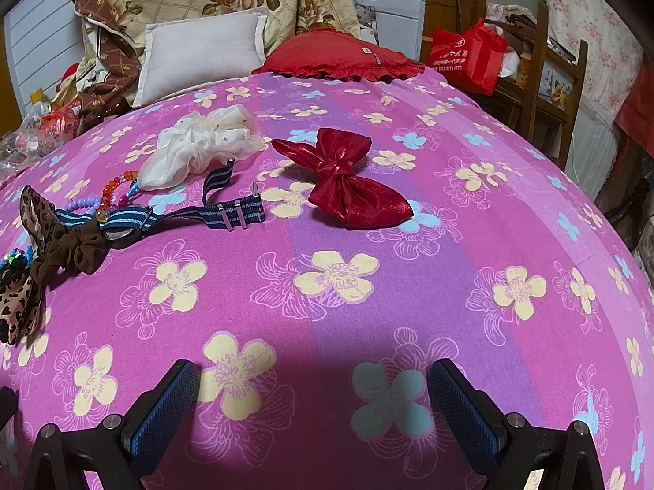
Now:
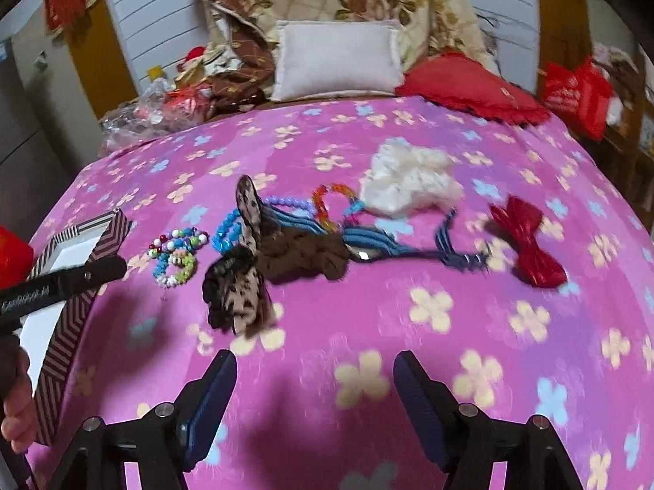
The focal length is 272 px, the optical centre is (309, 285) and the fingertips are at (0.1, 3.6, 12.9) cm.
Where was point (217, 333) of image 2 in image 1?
[13, 347]
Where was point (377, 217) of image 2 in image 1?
[154, 194]
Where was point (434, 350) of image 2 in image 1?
[169, 338]
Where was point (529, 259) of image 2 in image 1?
[332, 192]
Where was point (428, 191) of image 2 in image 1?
[202, 149]
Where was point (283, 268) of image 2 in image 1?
[45, 270]
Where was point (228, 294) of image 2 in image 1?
out of view
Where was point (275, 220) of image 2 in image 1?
[62, 224]
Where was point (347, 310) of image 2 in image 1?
[94, 304]
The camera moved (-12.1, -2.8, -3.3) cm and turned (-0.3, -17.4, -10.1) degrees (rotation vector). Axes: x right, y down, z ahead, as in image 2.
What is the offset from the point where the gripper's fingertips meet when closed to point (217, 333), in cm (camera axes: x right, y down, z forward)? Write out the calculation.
In image 1: (13, 347)
Lens distortion: too large to triangulate
Depth ≈ 20.7 cm
Right of the camera ≈ -7.4 cm
Down from the camera ≈ 3.9 cm
From the fingertips = (right, down, depth) − fingertips = (-7.4, 3.9, 20.7) − (0.1, 3.6, 12.9) = (-7.5, 0.3, 7.8) cm
If I closed now, would that point be between the fingertips? no
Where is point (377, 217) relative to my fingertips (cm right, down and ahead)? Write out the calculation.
In image 1: (154, 194)
Lens distortion: too large to triangulate
Depth ≈ 25.9 cm
Right of the camera ≈ 6.8 cm
Down from the camera ≈ -6.8 cm
From the fingertips = (right, down, depth) − fingertips = (6.8, -6.8, 25.9) − (0.1, 3.6, 12.9) = (6.7, -10.4, 13.0) cm
If I closed now, would that point be between the fingertips? no
